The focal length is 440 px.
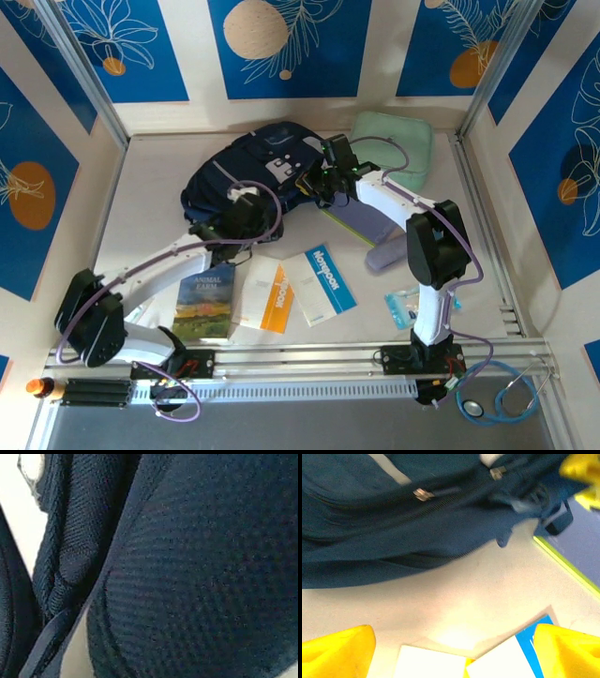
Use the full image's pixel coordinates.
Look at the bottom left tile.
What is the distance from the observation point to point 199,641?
0.05m

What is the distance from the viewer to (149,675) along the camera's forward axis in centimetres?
5.0

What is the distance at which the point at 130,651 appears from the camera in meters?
0.05

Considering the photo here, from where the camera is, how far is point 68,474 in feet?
0.38

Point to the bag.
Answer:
(250, 531)
